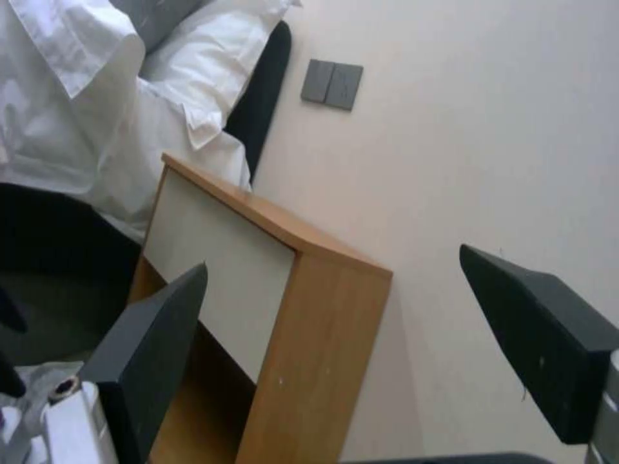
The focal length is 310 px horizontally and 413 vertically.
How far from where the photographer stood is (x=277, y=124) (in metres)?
0.929

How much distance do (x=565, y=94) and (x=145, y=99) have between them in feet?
2.613

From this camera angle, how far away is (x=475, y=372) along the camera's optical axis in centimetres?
56.3

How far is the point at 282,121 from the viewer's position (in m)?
0.917

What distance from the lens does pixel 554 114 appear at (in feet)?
1.775

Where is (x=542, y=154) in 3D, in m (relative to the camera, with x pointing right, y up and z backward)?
(0.404, 0.103, -0.544)

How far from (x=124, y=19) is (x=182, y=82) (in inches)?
13.30

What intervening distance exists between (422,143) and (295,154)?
1.132 feet

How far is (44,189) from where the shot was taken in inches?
20.20

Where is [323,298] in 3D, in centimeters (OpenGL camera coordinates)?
(1.9, -7.4, -47.8)

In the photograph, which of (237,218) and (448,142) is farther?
(448,142)

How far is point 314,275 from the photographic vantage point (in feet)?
1.454

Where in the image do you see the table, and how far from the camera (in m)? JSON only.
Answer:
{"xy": [309, 309], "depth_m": 0.456}

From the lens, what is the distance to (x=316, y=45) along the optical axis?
877 millimetres

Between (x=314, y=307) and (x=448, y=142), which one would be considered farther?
(x=448, y=142)

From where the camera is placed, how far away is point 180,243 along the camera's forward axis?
56.3 cm

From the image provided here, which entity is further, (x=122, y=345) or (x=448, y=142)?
(x=448, y=142)

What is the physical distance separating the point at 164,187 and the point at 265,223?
296 millimetres
